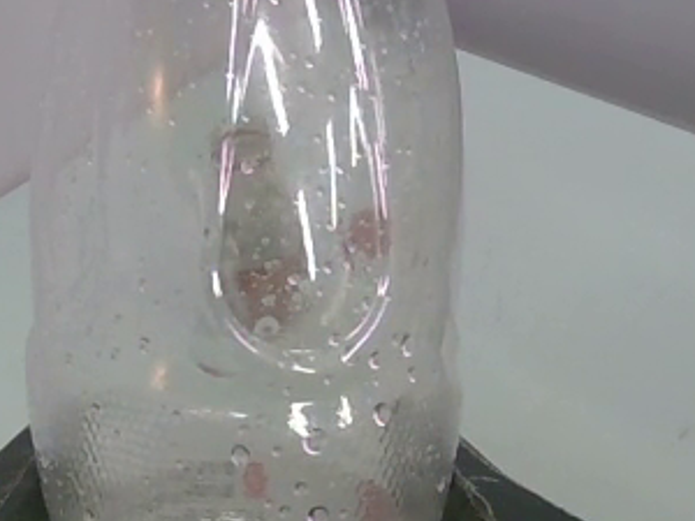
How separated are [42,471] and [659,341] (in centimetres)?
54.4

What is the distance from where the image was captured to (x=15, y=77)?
2.373 feet

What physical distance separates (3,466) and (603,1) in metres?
0.809

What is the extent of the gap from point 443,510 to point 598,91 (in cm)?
82.4

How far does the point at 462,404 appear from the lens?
566 mm

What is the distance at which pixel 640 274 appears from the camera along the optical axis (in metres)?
0.643

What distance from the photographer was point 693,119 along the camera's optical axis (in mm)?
830

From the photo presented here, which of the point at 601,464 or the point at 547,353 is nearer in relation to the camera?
the point at 601,464

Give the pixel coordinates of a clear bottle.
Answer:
[249, 290]

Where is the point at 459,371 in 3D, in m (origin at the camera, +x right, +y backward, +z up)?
(0.070, -0.583, -0.071)

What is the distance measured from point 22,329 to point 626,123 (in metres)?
0.510

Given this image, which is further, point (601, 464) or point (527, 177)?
point (527, 177)

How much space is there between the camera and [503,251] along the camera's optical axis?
2.191 ft

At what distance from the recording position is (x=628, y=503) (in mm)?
510

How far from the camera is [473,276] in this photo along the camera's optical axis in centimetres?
64.9

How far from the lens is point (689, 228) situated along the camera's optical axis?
0.678 m

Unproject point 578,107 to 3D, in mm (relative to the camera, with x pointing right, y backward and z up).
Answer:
(193, -797, 128)
